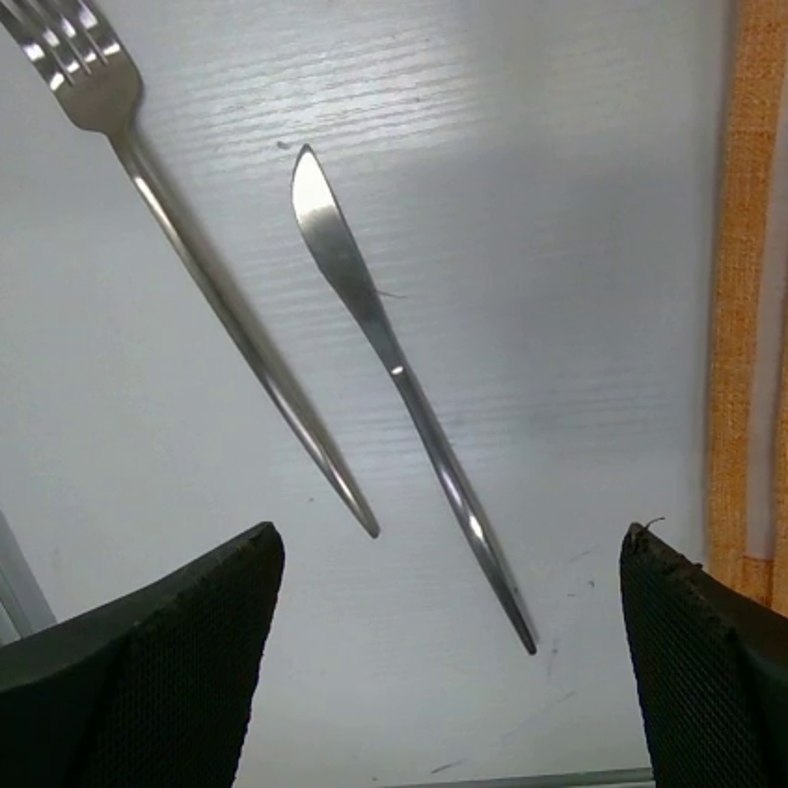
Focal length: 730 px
I need the distance between the fingertips and the thin steel utensil seen at (x=332, y=243). Use centimetres.
13.1 cm.
